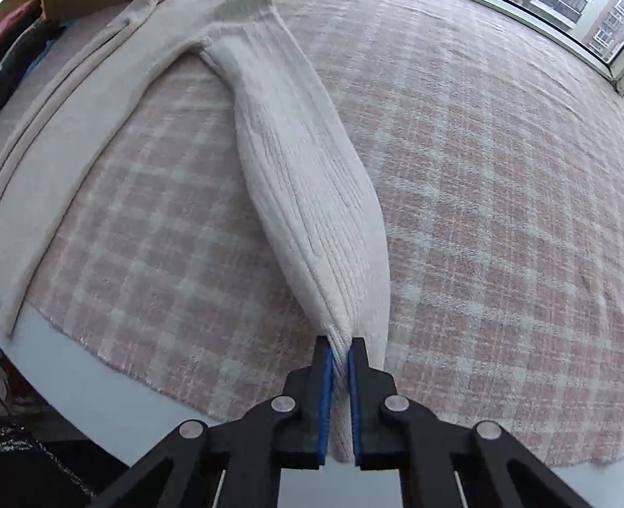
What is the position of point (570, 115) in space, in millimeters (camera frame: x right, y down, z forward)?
(319, -183, 243)

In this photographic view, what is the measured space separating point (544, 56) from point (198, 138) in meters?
0.520

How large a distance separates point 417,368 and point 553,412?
0.116 metres

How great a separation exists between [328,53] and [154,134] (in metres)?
0.183

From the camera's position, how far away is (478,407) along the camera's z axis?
14.3 centimetres

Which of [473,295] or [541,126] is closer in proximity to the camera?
[473,295]

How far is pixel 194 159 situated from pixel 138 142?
6.7cm

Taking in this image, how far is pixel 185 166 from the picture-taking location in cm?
20.1

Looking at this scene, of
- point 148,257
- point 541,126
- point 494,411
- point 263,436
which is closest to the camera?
point 263,436

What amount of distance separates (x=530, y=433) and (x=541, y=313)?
0.277 ft

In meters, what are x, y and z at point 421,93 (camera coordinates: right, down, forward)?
(0.095, -0.147, 0.233)

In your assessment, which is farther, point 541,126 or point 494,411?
point 541,126

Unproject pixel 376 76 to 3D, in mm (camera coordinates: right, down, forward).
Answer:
(56, -166, 241)

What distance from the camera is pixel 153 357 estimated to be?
0.518 ft

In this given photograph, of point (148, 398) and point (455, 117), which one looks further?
point (455, 117)

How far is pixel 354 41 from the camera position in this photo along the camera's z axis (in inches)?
10.42

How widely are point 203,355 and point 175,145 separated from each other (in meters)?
0.158

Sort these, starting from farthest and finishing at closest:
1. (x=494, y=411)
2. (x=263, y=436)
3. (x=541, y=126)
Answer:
(x=541, y=126), (x=494, y=411), (x=263, y=436)

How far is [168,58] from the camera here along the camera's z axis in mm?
254

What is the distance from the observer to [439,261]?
17.5 centimetres

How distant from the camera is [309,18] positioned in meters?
0.287

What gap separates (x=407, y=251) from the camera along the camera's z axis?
0.177m

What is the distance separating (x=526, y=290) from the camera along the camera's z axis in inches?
6.58
